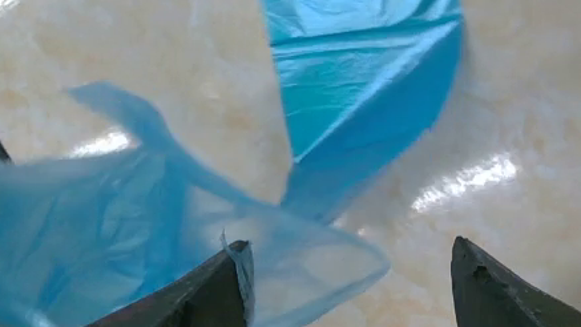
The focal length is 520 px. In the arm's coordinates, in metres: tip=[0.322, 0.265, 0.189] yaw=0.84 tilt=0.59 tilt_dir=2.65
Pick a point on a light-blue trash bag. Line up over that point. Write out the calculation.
Light-blue trash bag: at (53, 242)
Where the gripper would land: (402, 129)
Offset right in the picture ≈ -0.260 m
Offset up in the picture ≈ -0.098 m
Picture right, in the arm's axes = (cos(yaw), sin(yaw)) = (cos(0.84), sin(0.84)) = (0.667, 0.745)
Picture up, in the arm's axes = (-sin(yaw), cos(yaw)) = (-0.745, 0.667)
Move = offset right × picture right + offset up × picture up = -0.260 × (0.667, 0.745) + (-0.098) × (-0.745, 0.667) = (-0.100, -0.259) m
Goal = tip + move = (0.322, 0.265) + (-0.100, -0.259) = (0.222, 0.006) m
Length of the move = √((-0.100)² + (-0.259)²) = 0.278 m
Already lined up (within 0.02 m)? 0.278 ≥ 0.02, so no
